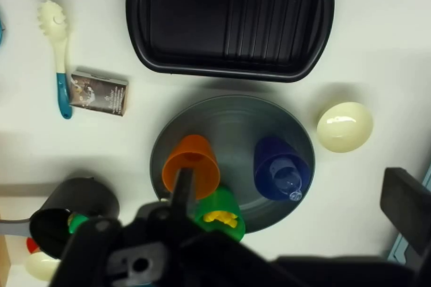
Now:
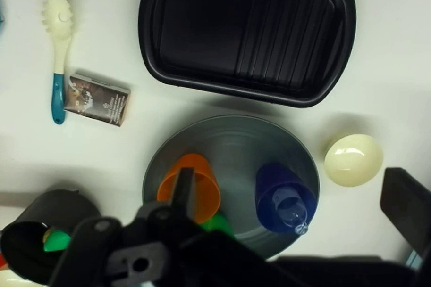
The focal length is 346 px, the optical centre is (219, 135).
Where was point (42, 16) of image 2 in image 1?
[38, 21]
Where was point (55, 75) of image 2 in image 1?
[58, 74]
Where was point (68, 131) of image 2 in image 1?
[76, 124]
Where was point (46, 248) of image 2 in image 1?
[71, 231]
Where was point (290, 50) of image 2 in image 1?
[273, 28]
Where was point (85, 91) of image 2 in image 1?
[87, 86]
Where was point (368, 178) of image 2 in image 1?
[361, 143]
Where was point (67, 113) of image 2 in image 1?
[73, 108]
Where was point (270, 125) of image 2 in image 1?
[262, 102]
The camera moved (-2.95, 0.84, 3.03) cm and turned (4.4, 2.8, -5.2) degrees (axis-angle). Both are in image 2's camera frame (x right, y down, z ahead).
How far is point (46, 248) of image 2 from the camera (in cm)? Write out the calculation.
Match in image 1: (71, 231)
Lens distortion: small
Corrected for the turn = (71, 231) rotated by (-4.4, -2.8, 5.2) degrees = (37, 247)
Parallax in x = 37 - 46 = -9 px, too small to triangulate
Estimated depth ≈ 50.4 cm
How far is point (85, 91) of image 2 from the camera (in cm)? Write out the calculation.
Match in image 1: (87, 86)
Lens distortion: small
Corrected for the turn = (87, 86) rotated by (-4.4, -2.8, 5.2) degrees = (72, 100)
Parallax in x = 72 - 85 = -13 px
Pixels from centre = 72 - 219 = -147 px
Depth = (focal length * move right - pixels from centre * move ahead) / parallax = (346 * (-2.95) - (-147) * 3.03) / (-13) = (-1020.7 - (-445.41)) / (-13) = -575.29 / (-13) = 44.3 cm
